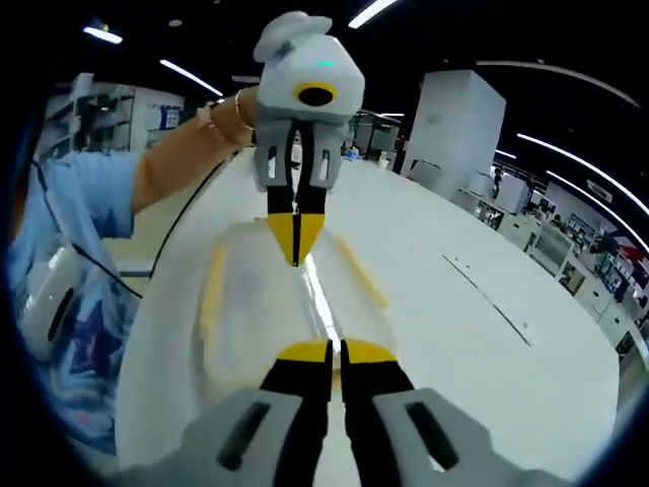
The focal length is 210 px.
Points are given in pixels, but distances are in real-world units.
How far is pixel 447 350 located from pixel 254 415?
0.25 meters

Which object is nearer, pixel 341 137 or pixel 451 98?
pixel 341 137

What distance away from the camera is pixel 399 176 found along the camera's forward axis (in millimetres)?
1449

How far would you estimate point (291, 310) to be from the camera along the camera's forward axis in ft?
0.78

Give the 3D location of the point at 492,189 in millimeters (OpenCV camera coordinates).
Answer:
(2048, -752, 2194)

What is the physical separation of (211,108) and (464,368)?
0.43 meters

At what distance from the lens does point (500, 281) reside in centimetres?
39.8

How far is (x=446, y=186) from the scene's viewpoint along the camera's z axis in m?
2.59

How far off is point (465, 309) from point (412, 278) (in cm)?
11.1

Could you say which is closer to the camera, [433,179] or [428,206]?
[428,206]

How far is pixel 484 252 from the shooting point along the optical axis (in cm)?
53.8

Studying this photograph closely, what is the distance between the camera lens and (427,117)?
2794mm

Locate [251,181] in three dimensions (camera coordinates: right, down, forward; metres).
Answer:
(-0.289, -0.223, 0.665)

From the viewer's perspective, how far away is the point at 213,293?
0.750 feet

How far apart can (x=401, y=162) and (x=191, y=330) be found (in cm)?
406.1

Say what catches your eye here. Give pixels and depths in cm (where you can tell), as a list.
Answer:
- white pillar (456,127): 228.5 cm
- person (83,228)

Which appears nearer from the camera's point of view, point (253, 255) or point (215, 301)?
point (215, 301)

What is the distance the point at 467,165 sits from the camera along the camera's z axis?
253.2 centimetres
